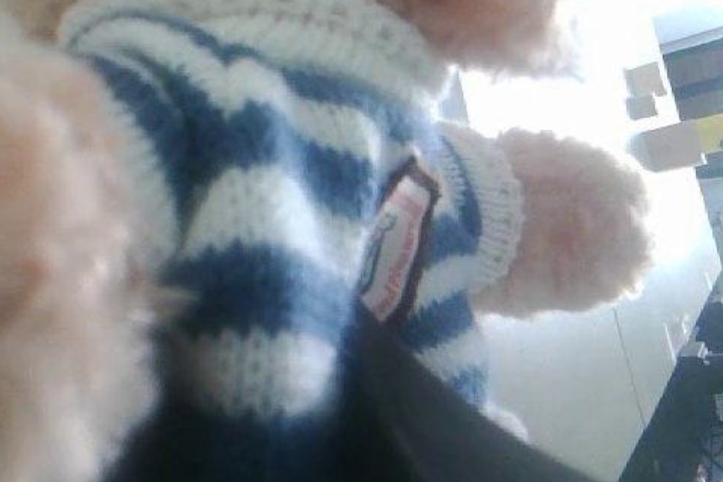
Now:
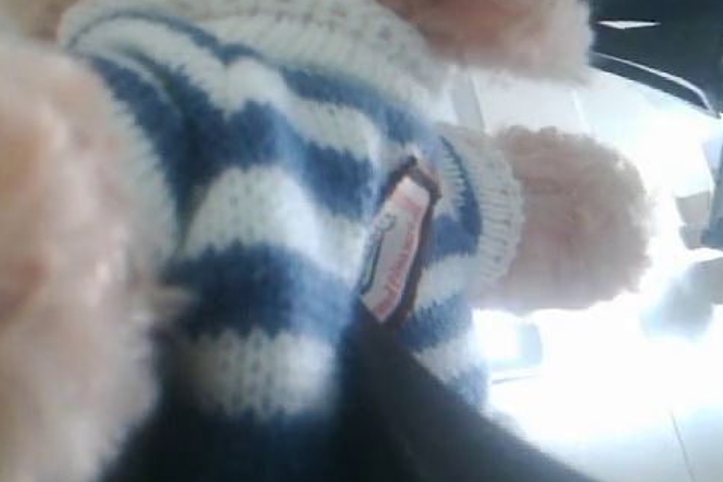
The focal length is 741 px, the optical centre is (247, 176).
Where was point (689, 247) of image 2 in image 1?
[633, 117]
